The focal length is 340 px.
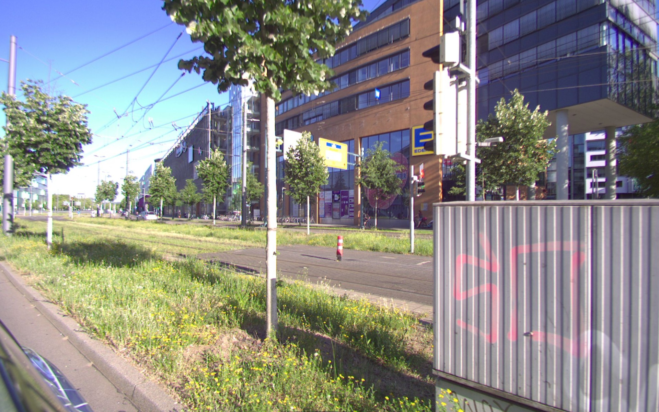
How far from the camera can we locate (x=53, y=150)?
10861 mm

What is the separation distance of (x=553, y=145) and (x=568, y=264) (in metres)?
5.60

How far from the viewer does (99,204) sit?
60.4m

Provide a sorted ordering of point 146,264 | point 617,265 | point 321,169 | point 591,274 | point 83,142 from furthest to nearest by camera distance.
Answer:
point 321,169 > point 83,142 > point 617,265 > point 591,274 > point 146,264

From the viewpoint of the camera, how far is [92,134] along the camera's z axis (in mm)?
12018

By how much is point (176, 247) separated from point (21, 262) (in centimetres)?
762

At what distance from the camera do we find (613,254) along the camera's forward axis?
41.4 feet

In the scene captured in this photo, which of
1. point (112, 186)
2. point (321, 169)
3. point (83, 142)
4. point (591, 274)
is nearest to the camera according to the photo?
point (591, 274)

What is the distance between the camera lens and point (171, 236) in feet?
76.1

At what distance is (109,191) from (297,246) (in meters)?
47.1

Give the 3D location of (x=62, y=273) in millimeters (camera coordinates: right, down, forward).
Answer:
(-5489, 1407, 7185)

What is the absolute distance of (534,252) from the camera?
40.9 ft

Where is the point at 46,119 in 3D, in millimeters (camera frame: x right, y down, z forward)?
(-8840, -2628, 10892)

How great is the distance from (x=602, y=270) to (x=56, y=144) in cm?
1695

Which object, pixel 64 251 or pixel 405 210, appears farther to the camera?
pixel 405 210

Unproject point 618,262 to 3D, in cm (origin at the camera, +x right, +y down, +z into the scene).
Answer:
(919, 175, 1070)

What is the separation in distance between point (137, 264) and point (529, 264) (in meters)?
11.6

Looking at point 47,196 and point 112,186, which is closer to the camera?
point 47,196

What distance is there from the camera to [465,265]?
10.6 m

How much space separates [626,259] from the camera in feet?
37.5

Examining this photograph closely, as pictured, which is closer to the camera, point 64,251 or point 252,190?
point 64,251

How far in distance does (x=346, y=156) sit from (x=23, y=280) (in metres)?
25.6

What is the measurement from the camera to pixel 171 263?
9.57 m
